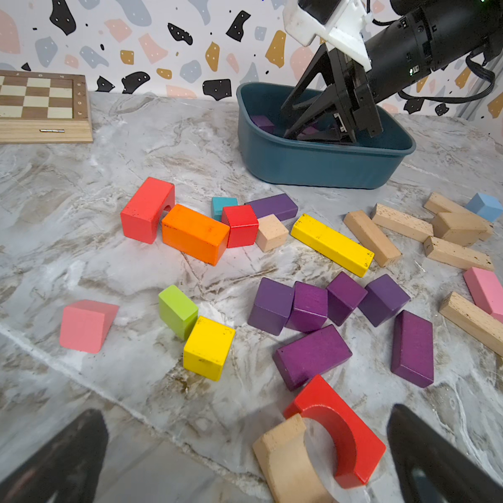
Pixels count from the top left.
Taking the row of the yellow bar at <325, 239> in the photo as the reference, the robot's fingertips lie below it.
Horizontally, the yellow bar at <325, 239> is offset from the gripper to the right.
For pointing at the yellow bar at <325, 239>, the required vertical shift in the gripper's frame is down.
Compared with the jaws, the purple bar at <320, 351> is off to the right.
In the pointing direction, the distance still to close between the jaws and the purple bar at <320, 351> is 10.8 centimetres.
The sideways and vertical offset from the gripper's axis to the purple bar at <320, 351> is 5.8 centimetres right and 7.4 centimetres down.
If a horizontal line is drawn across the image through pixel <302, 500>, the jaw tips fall above it.
